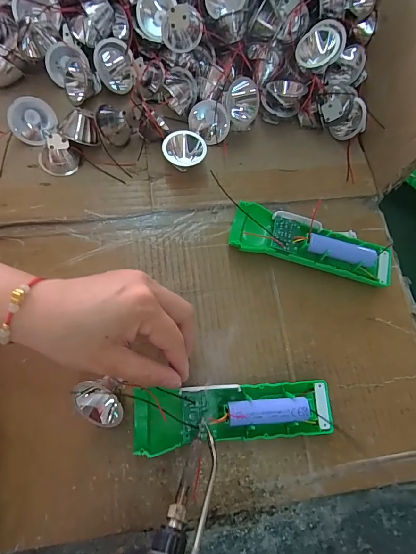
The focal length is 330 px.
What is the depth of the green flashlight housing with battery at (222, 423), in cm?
26.5
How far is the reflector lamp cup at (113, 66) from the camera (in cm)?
37.5
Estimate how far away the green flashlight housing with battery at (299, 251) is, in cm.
32.1
